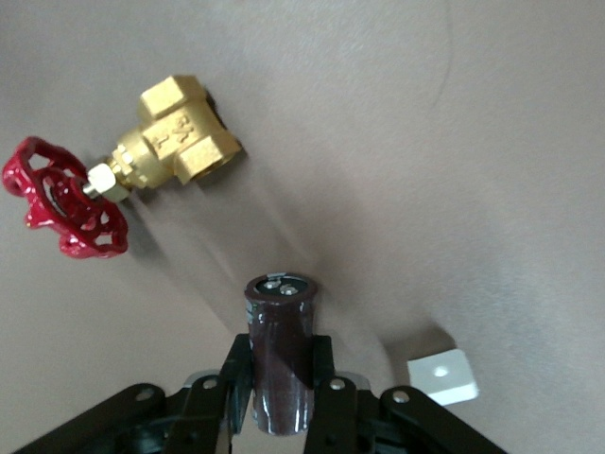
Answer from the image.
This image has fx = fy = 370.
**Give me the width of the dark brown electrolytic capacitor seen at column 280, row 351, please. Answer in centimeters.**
2.3

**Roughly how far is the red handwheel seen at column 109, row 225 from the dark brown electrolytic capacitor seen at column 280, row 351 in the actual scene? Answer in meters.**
0.085

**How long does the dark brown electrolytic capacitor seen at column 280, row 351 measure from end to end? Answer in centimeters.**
6.7

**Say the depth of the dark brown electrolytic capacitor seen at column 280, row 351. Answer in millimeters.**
142

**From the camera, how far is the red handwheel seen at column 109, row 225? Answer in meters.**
0.148

